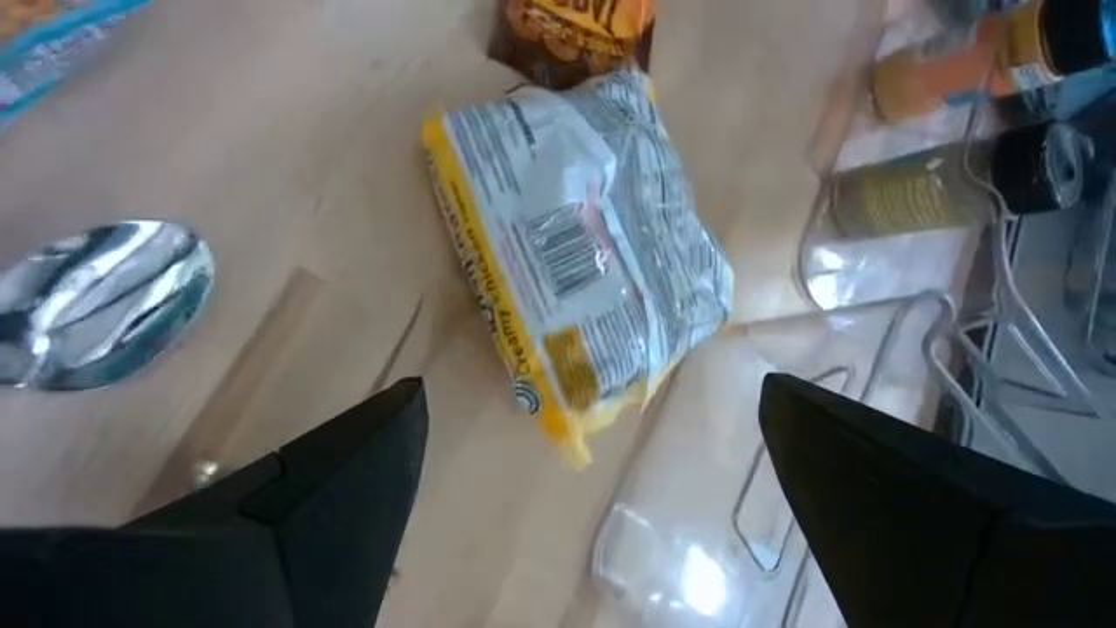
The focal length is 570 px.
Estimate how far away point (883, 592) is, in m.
0.078
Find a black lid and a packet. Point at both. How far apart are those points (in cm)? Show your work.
Black lid: pixel (1040, 150), depth ≈ 26.0 cm
Packet: pixel (595, 262), depth ≈ 20.5 cm
Gap in the image plane ≈ 21.8 cm
Depth gap = 26.0 - 20.5 = 5.5 cm
Straight-line distance = √(gap in the image plane² + depth gap²) = √(21.8² + 5.5²) = 22.5 cm
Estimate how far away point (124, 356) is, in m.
0.157
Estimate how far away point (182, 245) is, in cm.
15.7
